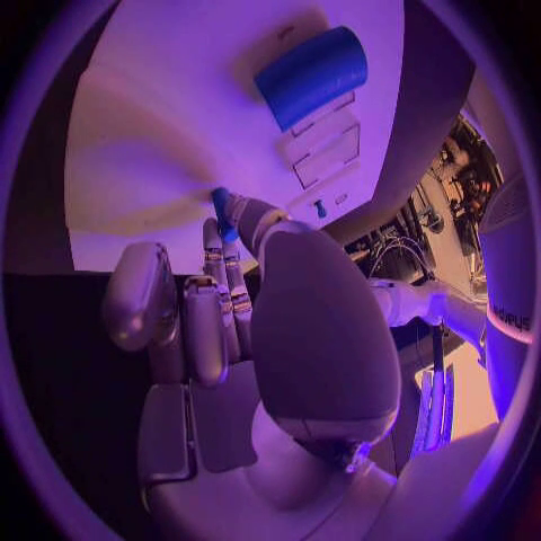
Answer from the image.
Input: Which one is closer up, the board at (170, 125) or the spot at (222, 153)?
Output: The board at (170, 125)
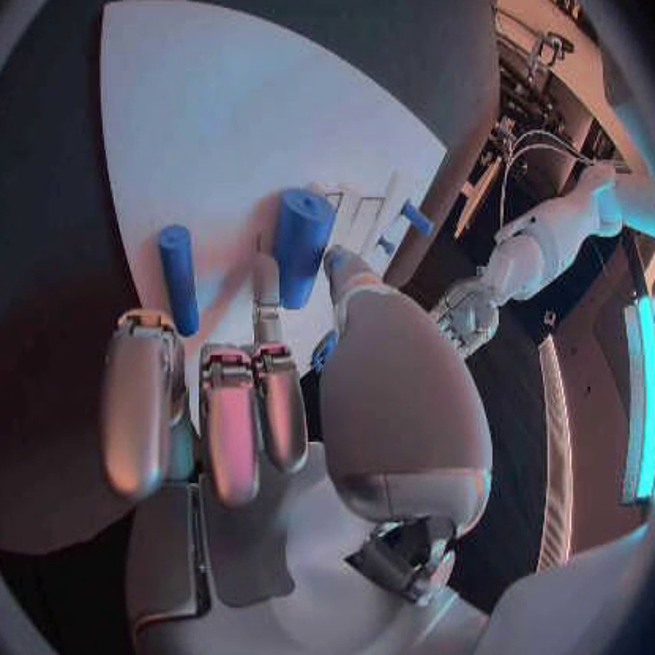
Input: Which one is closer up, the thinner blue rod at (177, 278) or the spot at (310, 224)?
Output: The thinner blue rod at (177, 278)
